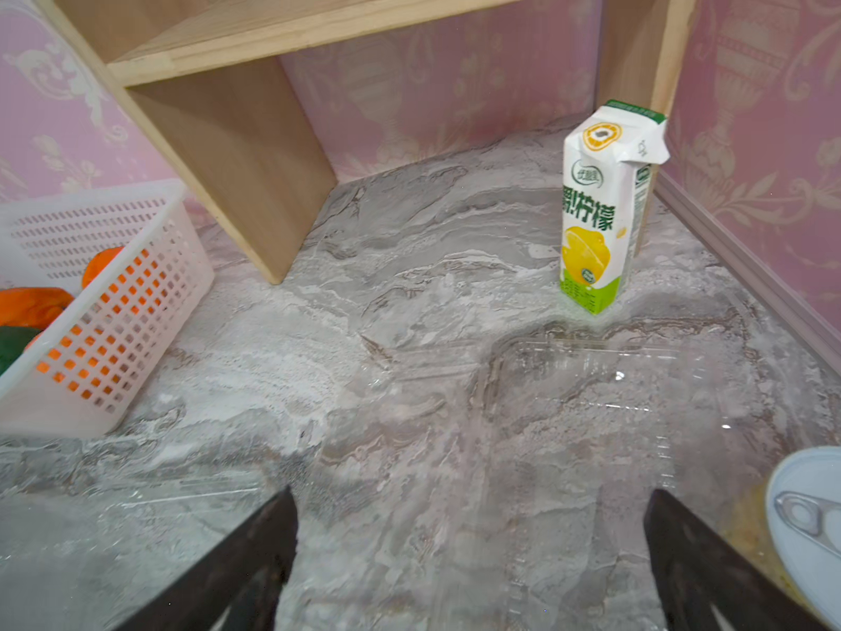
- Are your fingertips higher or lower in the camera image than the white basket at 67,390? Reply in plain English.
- The fingertips are lower in the camera image.
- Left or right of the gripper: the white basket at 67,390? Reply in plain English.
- To line up with the white basket at 67,390, the gripper must shift left.
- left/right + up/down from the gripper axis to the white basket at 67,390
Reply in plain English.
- The sideways and vertical offset from the gripper's axis to the white basket at 67,390 is 314 mm to the left and 89 mm down.
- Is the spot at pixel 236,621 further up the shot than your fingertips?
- No.
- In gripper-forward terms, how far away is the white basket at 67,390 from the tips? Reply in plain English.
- The white basket at 67,390 lies ahead of the gripper tips, along the gripper axis, by 156 mm.
